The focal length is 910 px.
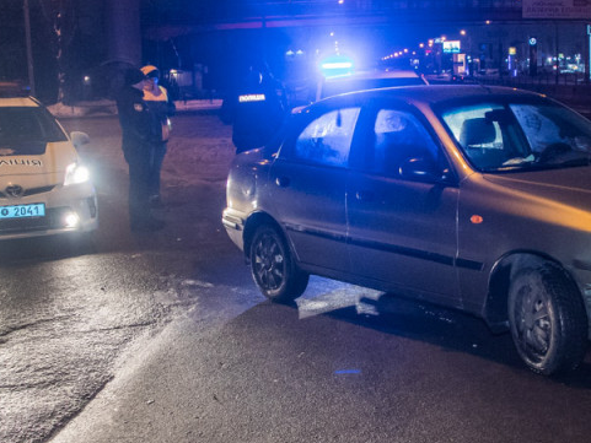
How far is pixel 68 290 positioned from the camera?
803cm

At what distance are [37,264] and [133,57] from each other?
190ft

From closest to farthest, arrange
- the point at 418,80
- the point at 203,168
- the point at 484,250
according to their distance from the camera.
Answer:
1. the point at 484,250
2. the point at 418,80
3. the point at 203,168

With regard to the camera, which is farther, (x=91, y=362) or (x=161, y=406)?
(x=91, y=362)

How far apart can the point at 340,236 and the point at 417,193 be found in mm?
842

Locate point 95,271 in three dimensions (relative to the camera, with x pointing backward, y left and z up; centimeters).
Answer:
(-880, 191, -48)

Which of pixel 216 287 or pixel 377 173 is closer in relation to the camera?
pixel 377 173

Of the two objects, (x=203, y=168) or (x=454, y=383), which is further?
(x=203, y=168)

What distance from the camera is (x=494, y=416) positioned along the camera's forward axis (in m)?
4.54

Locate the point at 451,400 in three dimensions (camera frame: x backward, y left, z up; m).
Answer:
(-4.81, -0.83, -0.95)

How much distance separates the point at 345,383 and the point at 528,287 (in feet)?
3.86

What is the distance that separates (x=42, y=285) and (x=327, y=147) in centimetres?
314

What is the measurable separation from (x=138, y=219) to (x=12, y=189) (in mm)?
2321

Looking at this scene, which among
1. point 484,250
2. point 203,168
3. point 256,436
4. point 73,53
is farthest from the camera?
point 73,53

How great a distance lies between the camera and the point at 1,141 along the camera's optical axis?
10589 mm

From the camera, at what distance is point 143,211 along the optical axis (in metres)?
11.9

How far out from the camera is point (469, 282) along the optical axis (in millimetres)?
5425

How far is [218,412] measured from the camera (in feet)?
15.8

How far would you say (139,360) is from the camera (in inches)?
230

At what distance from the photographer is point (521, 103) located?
6423 mm

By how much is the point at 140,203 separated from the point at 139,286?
4126 millimetres

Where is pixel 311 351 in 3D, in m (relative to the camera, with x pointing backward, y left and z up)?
(-5.87, -0.11, -0.84)

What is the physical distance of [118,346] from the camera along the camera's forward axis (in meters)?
6.19
